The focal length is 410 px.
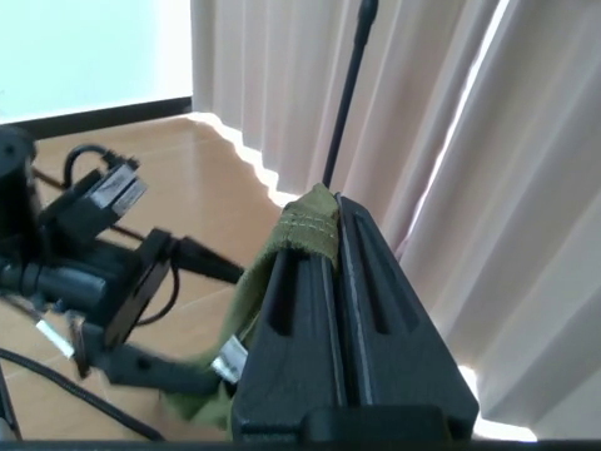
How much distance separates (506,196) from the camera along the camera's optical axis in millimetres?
790

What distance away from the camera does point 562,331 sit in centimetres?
80.5

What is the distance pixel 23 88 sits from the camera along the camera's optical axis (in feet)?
5.196

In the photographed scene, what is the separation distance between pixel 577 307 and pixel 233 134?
125.0 centimetres

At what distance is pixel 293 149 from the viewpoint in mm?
1287

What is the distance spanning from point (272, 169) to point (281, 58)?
0.403m

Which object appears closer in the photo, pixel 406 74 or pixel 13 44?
pixel 406 74

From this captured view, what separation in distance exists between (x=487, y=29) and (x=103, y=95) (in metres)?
1.622

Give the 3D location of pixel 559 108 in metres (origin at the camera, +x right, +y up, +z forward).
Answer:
(0.425, 0.193, 0.665)

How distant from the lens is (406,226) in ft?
3.389

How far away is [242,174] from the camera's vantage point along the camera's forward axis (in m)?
1.613

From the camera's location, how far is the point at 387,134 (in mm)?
944

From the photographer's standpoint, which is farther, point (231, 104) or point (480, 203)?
point (231, 104)

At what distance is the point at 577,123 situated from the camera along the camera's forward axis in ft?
2.114

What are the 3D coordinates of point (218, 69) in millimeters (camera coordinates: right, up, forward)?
(-296, 561, 1460)

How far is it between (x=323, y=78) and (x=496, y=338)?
77.8 centimetres

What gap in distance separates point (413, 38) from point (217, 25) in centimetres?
80.6

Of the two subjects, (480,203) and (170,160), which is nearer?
(480,203)

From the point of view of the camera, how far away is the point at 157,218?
1.409 meters

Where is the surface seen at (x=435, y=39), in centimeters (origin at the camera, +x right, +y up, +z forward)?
(25.2, 34.8, 75.8)

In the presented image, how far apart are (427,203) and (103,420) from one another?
88.6 cm
